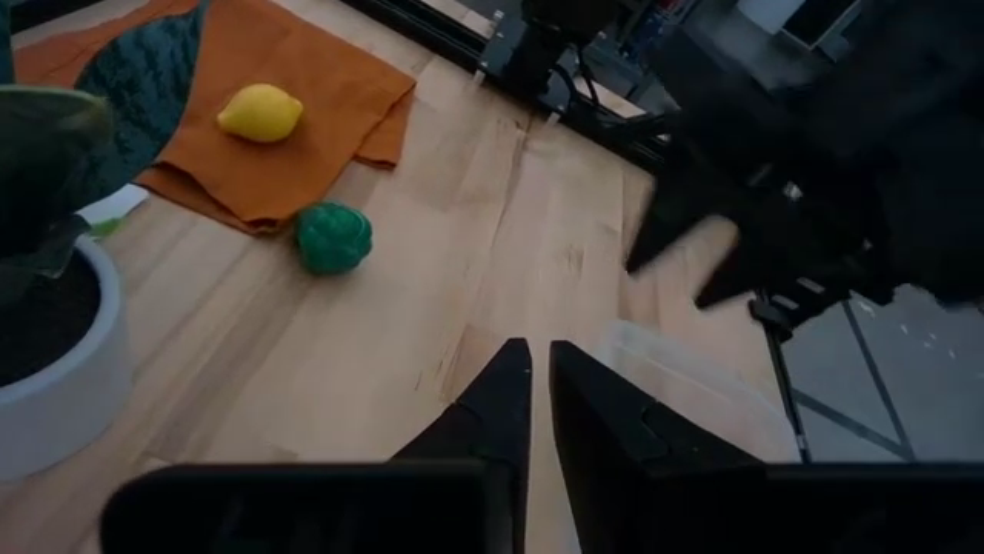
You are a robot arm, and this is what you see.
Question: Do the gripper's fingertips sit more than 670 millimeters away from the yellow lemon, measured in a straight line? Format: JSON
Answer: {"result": false}

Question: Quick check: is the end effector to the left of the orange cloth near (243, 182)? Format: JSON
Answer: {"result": false}

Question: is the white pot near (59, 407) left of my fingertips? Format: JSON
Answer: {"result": true}

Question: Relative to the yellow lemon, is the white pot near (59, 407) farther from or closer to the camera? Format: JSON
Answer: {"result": "closer"}

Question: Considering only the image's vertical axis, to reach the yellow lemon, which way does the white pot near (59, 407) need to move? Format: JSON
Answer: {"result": "up"}

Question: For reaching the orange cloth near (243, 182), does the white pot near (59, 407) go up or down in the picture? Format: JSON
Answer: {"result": "up"}

